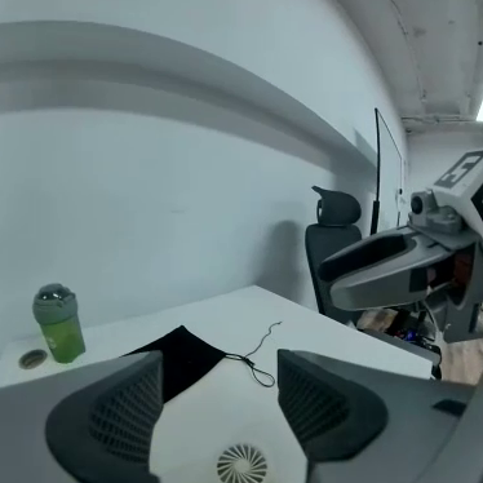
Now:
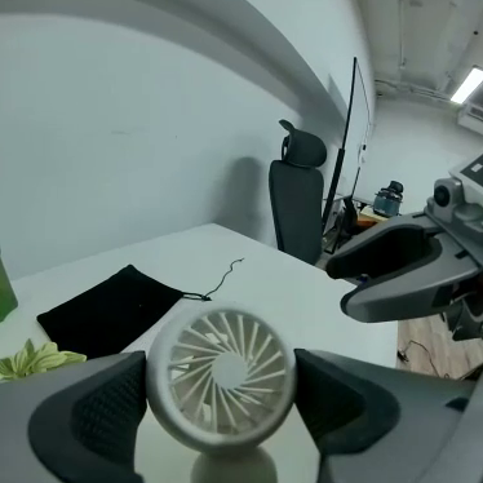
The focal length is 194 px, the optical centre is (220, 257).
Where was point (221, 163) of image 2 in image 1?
[261, 230]
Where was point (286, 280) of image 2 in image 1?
[320, 343]
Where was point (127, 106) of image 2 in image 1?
[179, 189]
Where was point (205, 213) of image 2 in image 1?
[247, 276]
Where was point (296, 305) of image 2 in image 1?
hidden
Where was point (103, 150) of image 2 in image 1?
[161, 226]
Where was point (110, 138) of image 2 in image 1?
[166, 217]
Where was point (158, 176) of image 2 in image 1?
[206, 246]
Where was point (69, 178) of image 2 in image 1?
[132, 249]
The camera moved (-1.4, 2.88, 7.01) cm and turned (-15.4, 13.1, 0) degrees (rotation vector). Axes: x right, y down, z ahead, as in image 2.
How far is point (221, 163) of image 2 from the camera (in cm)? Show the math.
Same point in image 1: (261, 230)
Lens distortion: too large to triangulate
Estimated depth ≈ 70.8 cm
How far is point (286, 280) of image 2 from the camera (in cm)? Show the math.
Same point in image 1: (320, 343)
Lens distortion: too large to triangulate
Estimated depth ≈ 41.1 cm
